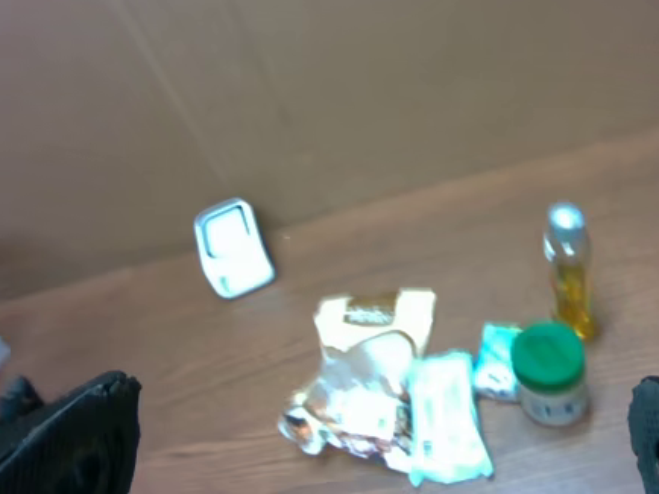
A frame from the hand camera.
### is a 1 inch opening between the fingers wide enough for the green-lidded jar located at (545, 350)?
no

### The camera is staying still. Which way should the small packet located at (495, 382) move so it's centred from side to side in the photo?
left

